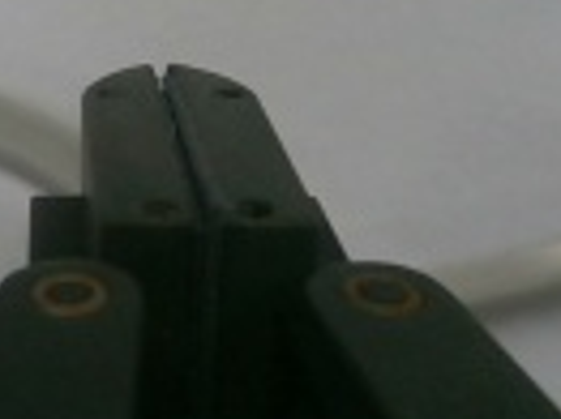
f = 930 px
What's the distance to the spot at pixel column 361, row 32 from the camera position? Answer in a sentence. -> The photo places the spot at pixel column 361, row 32 at a depth of 171mm.
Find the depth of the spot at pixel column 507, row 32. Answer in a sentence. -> The spot at pixel column 507, row 32 is at a depth of 172mm.
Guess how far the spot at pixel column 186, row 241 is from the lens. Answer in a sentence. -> The spot at pixel column 186, row 241 is at a depth of 81mm.
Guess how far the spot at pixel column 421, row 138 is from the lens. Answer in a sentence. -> The distance from the camera to the spot at pixel column 421, row 138 is 167mm.
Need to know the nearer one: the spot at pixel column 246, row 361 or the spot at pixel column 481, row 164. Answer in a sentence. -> Depth-wise, of the spot at pixel column 246, row 361 and the spot at pixel column 481, row 164, the nearer is the spot at pixel column 246, row 361.
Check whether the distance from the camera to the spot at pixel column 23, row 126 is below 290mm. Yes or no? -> yes
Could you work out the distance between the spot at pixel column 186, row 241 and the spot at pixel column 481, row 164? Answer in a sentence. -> The spot at pixel column 186, row 241 and the spot at pixel column 481, row 164 sit about 96mm from each other.
